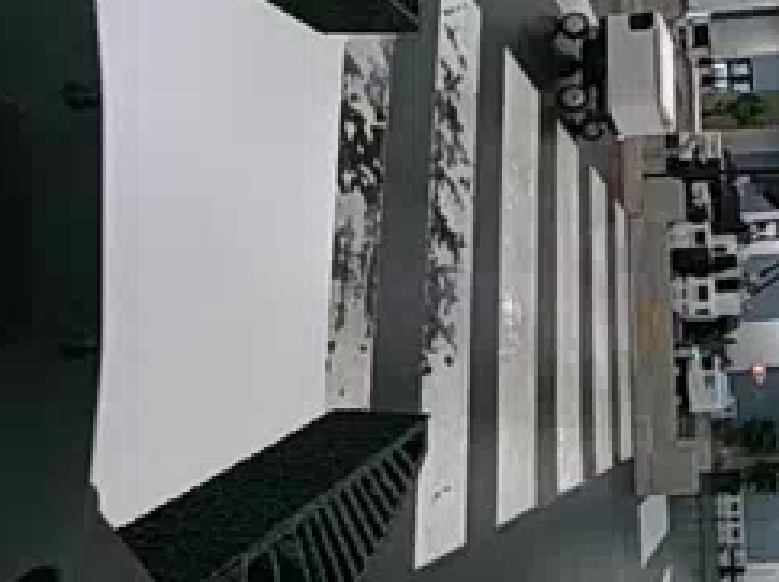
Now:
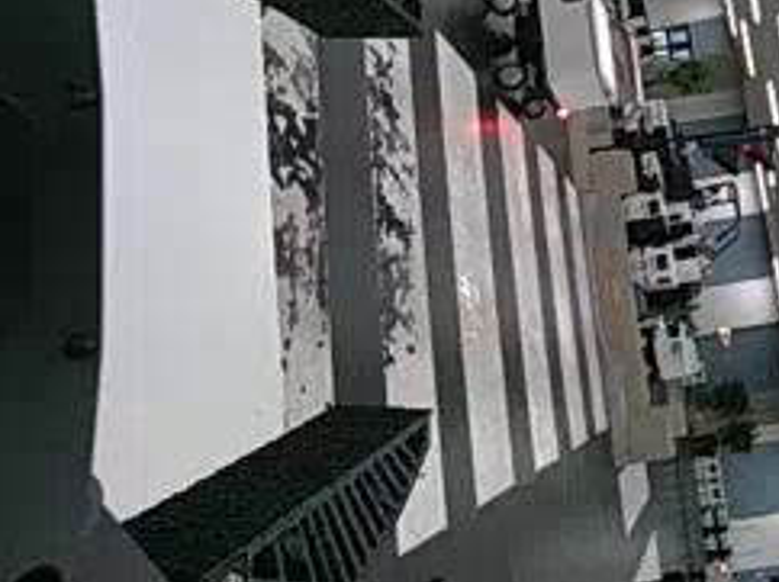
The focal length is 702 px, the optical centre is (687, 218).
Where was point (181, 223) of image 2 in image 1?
[245, 246]
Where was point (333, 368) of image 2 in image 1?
[372, 373]
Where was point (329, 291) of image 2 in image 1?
[377, 296]
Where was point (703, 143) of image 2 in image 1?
[755, 178]
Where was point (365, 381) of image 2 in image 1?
[400, 387]
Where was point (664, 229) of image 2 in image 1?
[708, 260]
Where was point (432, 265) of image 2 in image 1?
[478, 278]
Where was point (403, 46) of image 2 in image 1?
[474, 62]
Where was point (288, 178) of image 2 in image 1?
[350, 183]
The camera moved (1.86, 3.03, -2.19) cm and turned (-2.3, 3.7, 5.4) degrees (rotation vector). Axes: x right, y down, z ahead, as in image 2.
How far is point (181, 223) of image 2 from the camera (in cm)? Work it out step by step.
Match in image 1: (245, 246)
Lens distortion: small
With the camera's turn undone = (245, 246) rotated by (2.3, -3.7, -5.4) degrees = (184, 264)
Disparity in y = 264 - 223 = 41 px
Pixels from centre = 264 - 218 = 46 px
Depth = (focal length * move down - pixels from centre * move ahead) / disparity = (702 * 3.03 - 46 * (-2.19)) / 41 = (2127.06 - (-100.74)) / 41 = 2227.8 / 41 = 54.3 cm
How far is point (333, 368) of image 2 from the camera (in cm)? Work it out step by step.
Match in image 1: (372, 373)
Lens distortion: small
With the camera's turn undone = (372, 373) rotated by (2.3, -3.7, -5.4) degrees = (334, 380)
Disparity in y = 380 - 368 = 12 px
Pixels from centre = 380 - 218 = 162 px
Depth = (focal length * move down - pixels from centre * move ahead) / disparity = (702 * 3.03 - 162 * (-2.19)) / 12 = (2127.06 - (-354.78)) / 12 = 2481.84 / 12 = 206.8 cm
